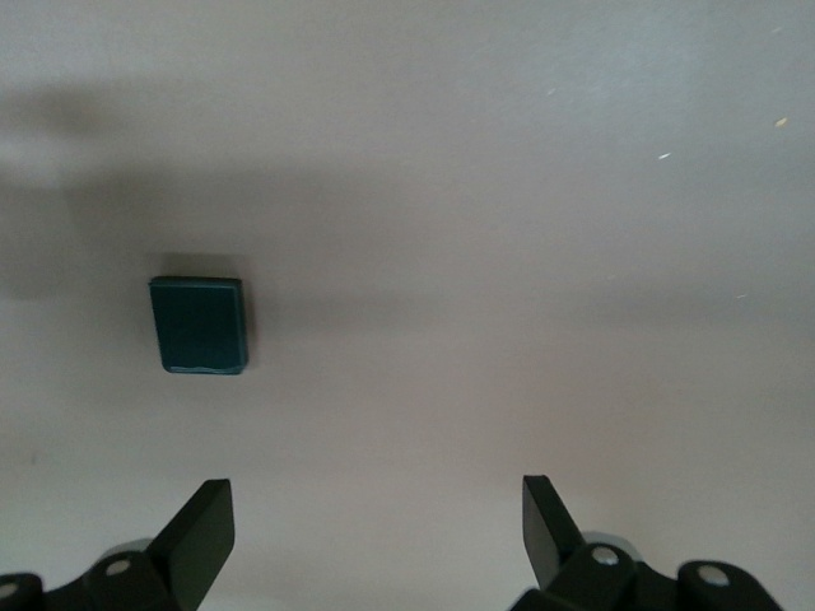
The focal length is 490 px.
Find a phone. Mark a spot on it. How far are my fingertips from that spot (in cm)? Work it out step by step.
Where the fingertips would meet: at (378, 486), depth: about 16.4 cm
Phone: at (198, 325), depth: about 40.0 cm
Forward = object depth - fingertip depth = 40.0 - 16.4 = 23.6 cm
Right of the fingertips: about -16.2 cm
Down from the fingertips: about -4.5 cm
Total distance = sqrt(forward^2 + right^2 + down^2) = sqrt(23.6^2 + (-16.2)^2 + (-4.5)^2) = 29.0 cm
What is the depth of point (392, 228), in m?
0.388
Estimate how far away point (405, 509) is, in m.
0.484
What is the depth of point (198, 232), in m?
0.392
